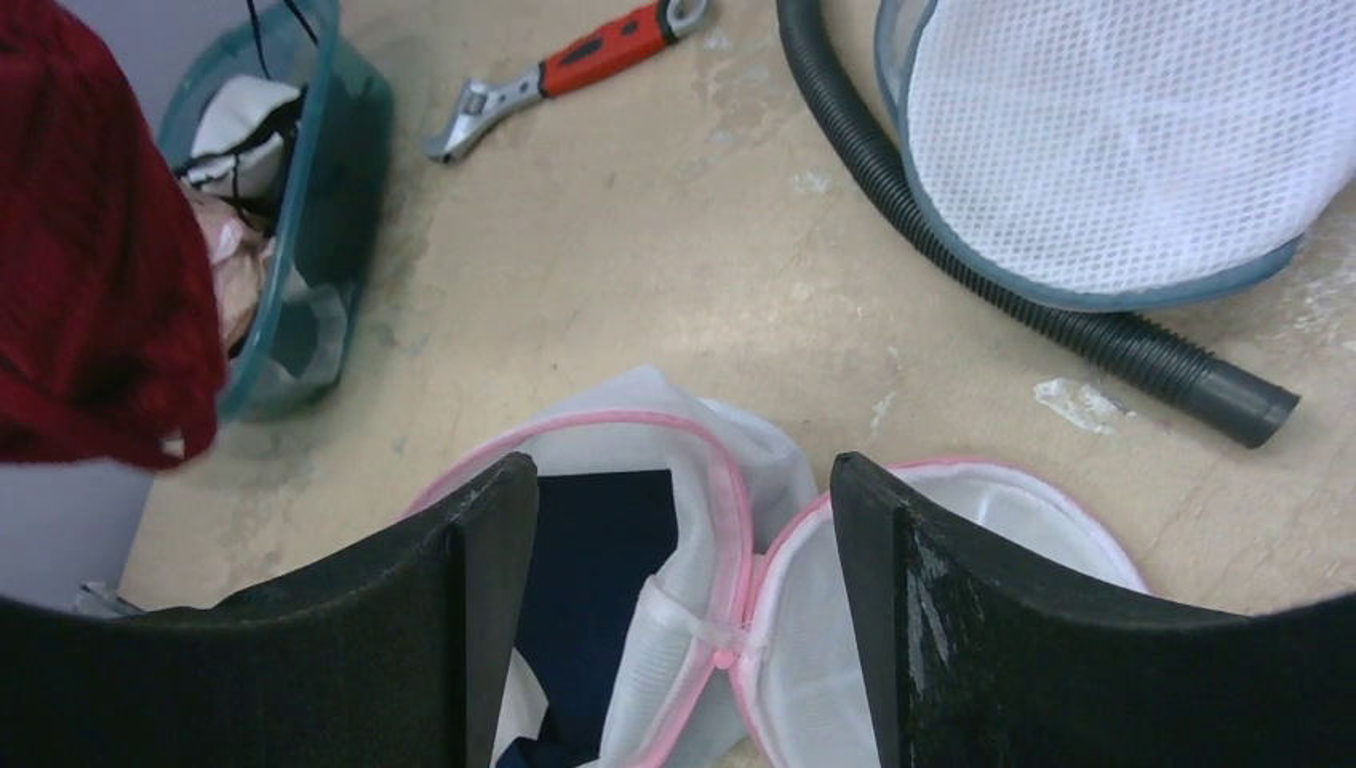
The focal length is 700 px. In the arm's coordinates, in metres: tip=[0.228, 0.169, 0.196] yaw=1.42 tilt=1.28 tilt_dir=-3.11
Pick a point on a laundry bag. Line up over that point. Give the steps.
Laundry bag: pixel (731, 664)
Where the gripper would land: (906, 549)
Gap right in the image ≈ -0.056 m
Gap up in the image ≈ -0.046 m
Image right, in the arm's axes = (cos(yaw), sin(yaw)) = (cos(1.42), sin(1.42)) = (0.150, 0.989)
Image up, in the arm's axes = (-sin(yaw), cos(yaw)) = (-0.989, 0.150)
Move = gap right × image right + gap up × image up = -0.056 × (0.150, 0.989) + (-0.046) × (-0.989, 0.150) = (0.037, -0.062) m
Goal = tip + move = (0.228, 0.169) + (0.037, -0.062) = (0.265, 0.107) m
Length of the move = √(0.037² + (-0.062)²) = 0.072 m
Lined up to begin with (within 0.02 m)? 0.072 ≥ 0.02, so no
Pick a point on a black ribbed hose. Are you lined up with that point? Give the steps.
Black ribbed hose: pixel (1132, 348)
Where the gripper would land: (906, 549)
Gap right in the image ≈ 0.097 m
Gap up in the image ≈ 0.065 m
Image right, in the arm's axes = (cos(yaw), sin(yaw)) = (cos(1.42), sin(1.42)) = (0.150, 0.989)
Image up, in the arm's axes = (-sin(yaw), cos(yaw)) = (-0.989, 0.150)
Move = gap right × image right + gap up × image up = 0.097 × (0.150, 0.989) + 0.065 × (-0.989, 0.150) = (-0.050, 0.106) m
Goal = tip + move = (0.228, 0.169) + (-0.050, 0.106) = (0.178, 0.275) m
Length of the move = √((-0.050)² + 0.106²) = 0.117 m
Lined up (within 0.02 m)? 0.117 ≥ 0.02, so no
